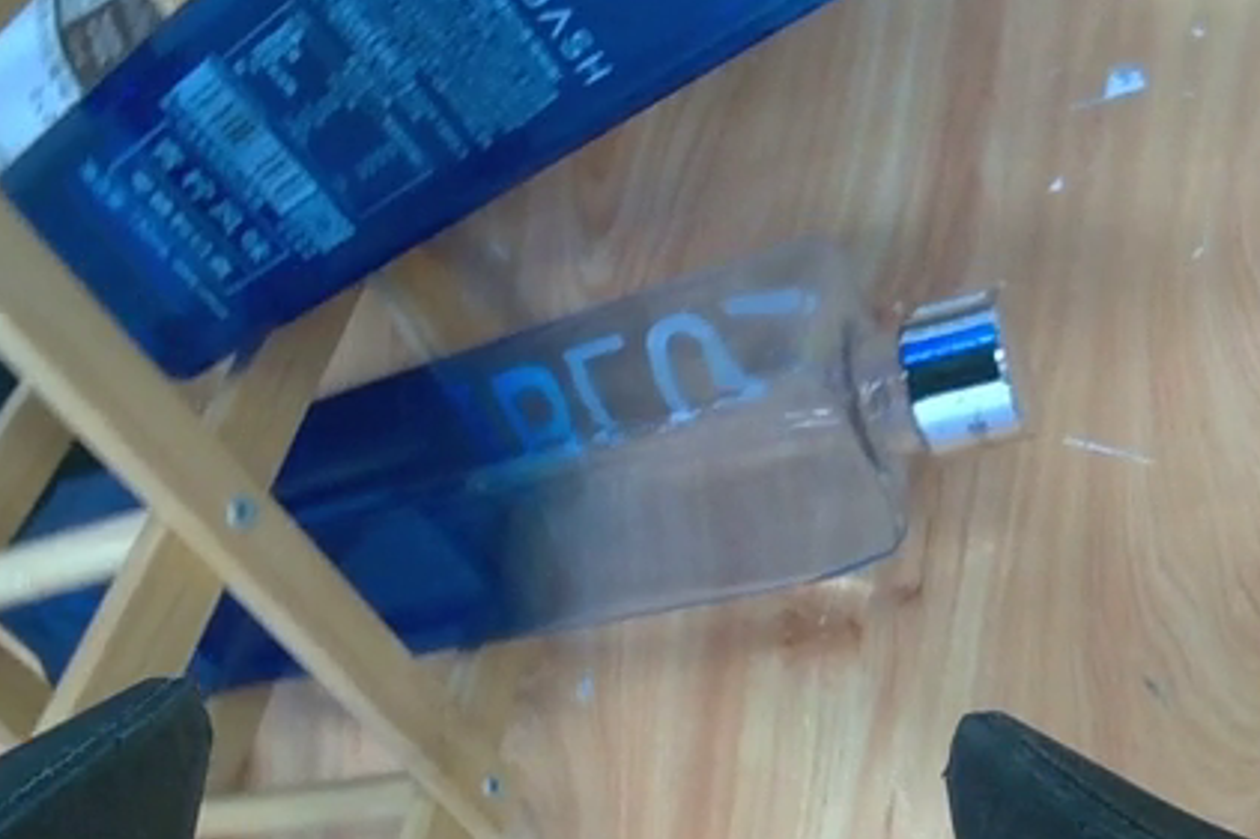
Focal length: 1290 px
Sliding the blue bottle seen at (634, 464) away from the silver cap seen at (965, 410)? Push it left or right, as the camera sees it?

left

Turning the picture a quarter turn clockwise, is the silver cap seen at (965, 410) then above or below the blue bottle seen at (634, 464)?

below

